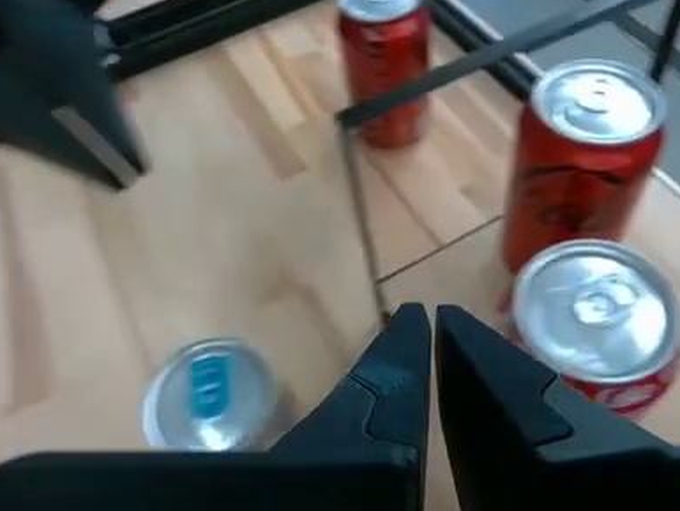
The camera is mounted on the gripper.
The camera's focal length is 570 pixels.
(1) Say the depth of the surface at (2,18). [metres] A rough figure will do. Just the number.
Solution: 0.13
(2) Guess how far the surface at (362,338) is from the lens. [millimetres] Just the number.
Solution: 379
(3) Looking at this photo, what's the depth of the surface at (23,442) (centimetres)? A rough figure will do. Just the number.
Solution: 38
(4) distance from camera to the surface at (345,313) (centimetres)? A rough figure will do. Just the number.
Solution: 39
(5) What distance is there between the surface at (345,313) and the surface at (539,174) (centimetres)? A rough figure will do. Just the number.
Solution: 18
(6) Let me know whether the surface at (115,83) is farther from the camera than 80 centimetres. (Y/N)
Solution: N.
